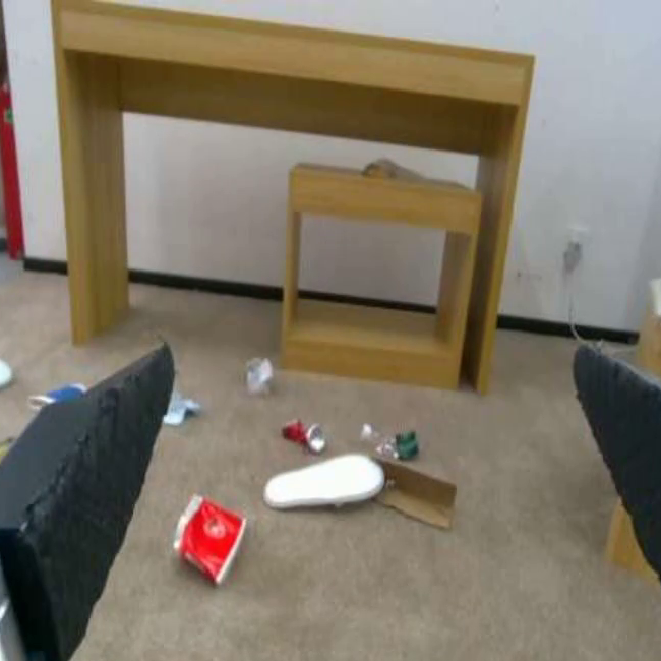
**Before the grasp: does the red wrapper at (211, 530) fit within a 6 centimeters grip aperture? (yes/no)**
no

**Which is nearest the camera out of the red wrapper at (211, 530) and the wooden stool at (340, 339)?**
the red wrapper

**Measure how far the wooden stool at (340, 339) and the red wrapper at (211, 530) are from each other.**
799 millimeters

